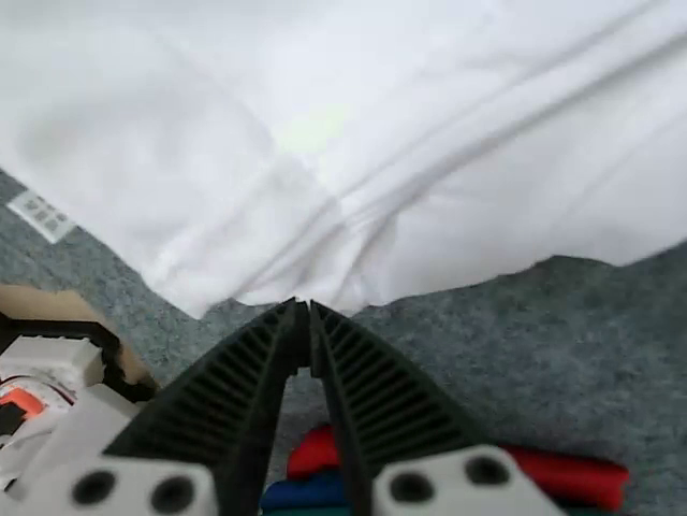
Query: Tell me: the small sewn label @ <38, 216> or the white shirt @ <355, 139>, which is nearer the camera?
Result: the white shirt
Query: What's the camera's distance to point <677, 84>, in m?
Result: Maybe 0.102 m.
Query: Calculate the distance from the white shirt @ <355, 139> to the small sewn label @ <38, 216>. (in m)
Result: That's roughly 0.133 m.
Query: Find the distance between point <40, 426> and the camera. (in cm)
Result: 25.2 cm or so.
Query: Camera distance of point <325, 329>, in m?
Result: 0.122 m or so.
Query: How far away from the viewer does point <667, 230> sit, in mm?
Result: The depth is 124 mm.
